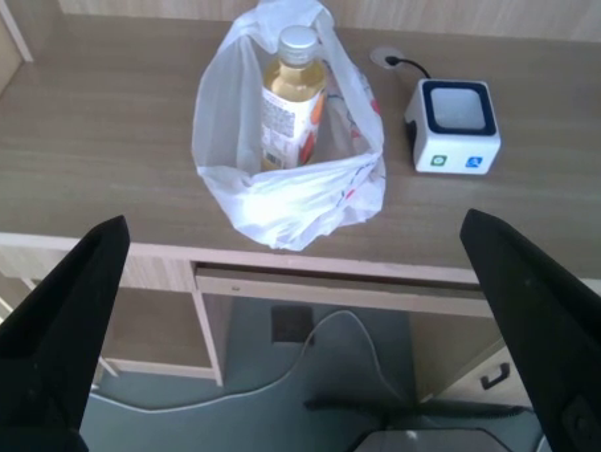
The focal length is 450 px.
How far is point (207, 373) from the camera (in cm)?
103.9
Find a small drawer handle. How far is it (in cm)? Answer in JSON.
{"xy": [495, 382], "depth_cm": 78.2}
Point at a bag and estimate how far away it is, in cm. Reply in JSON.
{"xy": [286, 206], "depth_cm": 43.6}
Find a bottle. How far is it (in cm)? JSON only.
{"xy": [295, 77], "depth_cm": 43.9}
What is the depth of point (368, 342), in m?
1.133
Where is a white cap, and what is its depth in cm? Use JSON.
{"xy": [298, 37], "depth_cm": 42.0}
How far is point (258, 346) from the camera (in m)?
1.128
